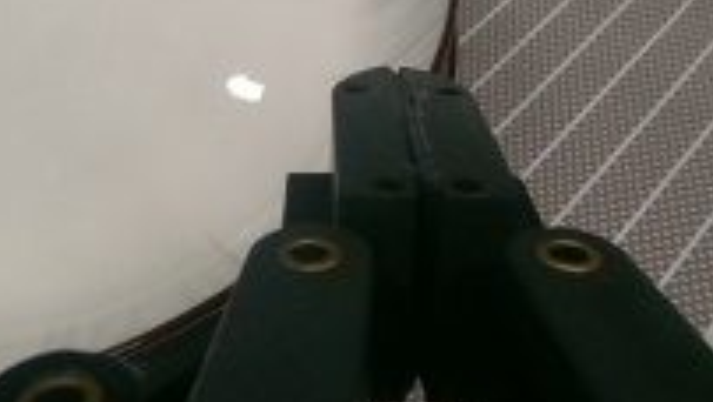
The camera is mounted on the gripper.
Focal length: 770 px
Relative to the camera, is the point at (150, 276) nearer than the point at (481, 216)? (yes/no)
No
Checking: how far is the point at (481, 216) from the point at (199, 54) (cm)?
13.9 centimeters
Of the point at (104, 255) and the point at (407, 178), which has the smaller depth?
The point at (407, 178)
